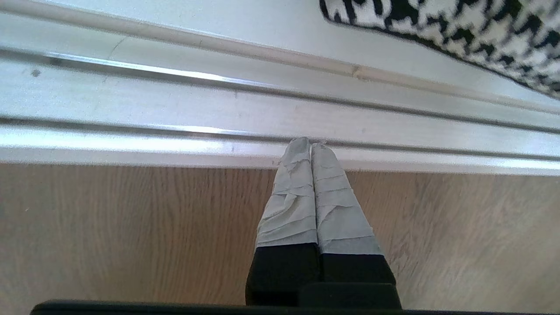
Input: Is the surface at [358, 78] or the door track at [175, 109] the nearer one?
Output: The door track at [175, 109] is closer.
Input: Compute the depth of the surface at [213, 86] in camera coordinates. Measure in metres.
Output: Around 0.215m.
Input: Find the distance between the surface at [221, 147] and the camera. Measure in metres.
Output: Close to 0.242m.
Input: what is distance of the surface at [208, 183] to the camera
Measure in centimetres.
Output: I'd say 32.3cm.
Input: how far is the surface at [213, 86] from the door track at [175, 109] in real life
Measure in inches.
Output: Estimated: 1.3in.
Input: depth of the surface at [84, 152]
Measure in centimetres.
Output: Somewhere near 20.6cm.
